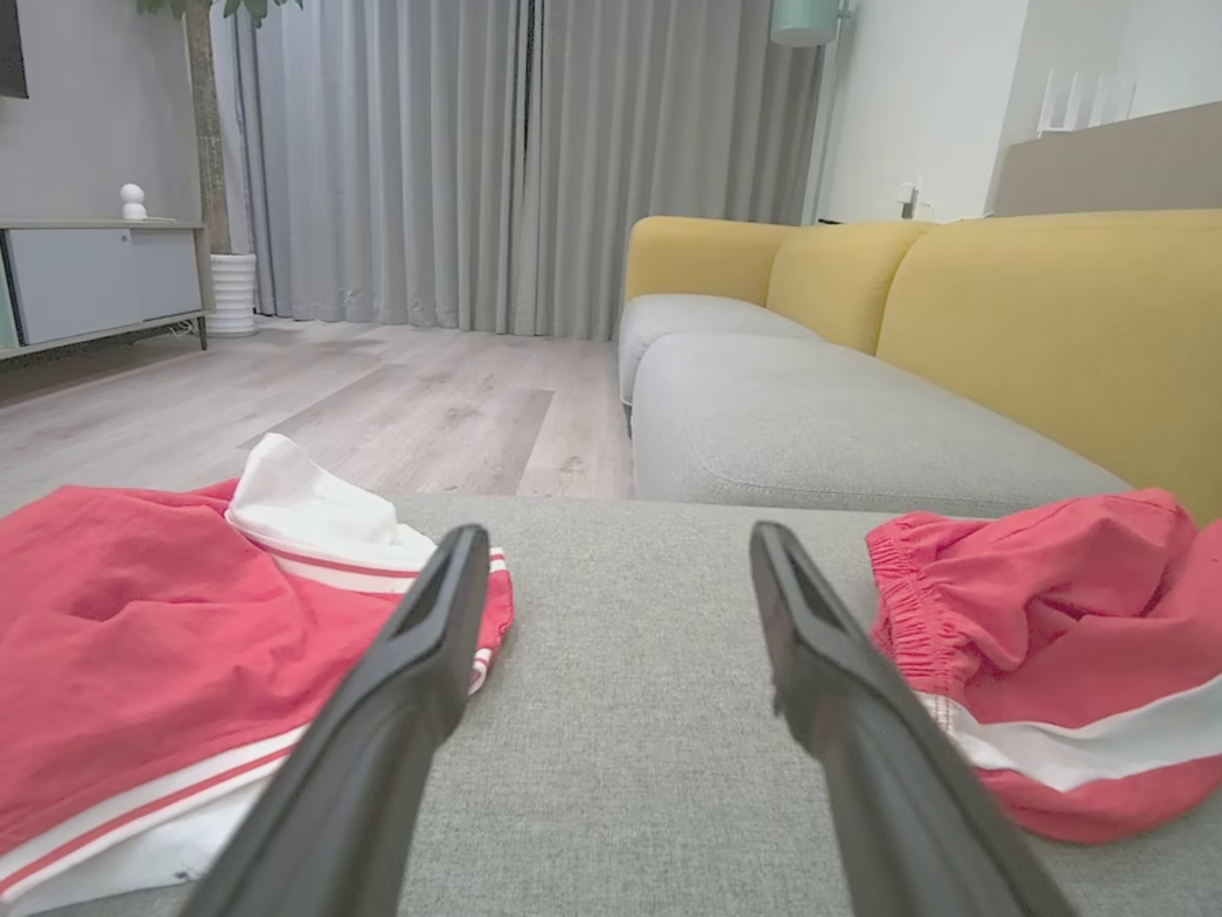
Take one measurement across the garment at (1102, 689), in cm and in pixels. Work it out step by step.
True size ≈ 13.4 cm
Endpoints: (1083, 497), (1117, 836)
Apparent size = √((1117 - 1083)² + (836 - 497)²) = 341 px
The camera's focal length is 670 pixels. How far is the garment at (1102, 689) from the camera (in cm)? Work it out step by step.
Depth = focal length · true size / apparent size = 670 · 13.4 / 341 = 26.3 cm
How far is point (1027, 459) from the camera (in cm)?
78.7
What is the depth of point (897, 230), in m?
1.749
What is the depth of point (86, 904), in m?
0.191
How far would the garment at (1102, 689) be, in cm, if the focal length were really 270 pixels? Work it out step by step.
Depth = focal length · true size / apparent size = 270 · 13.4 / 341 = 10.6 cm
